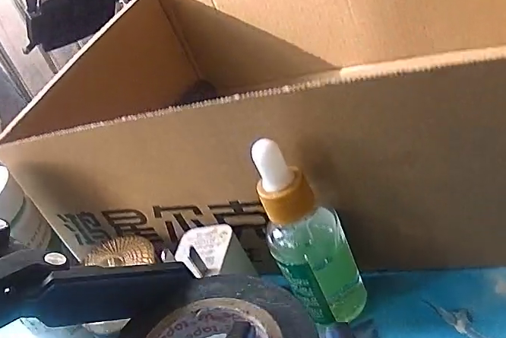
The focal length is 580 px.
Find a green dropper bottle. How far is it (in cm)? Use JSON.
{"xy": [305, 236], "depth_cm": 25.1}
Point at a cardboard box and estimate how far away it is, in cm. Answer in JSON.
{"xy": [457, 13], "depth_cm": 40.7}
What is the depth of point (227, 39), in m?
0.479
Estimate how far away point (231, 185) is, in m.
0.280
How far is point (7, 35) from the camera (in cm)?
159.4
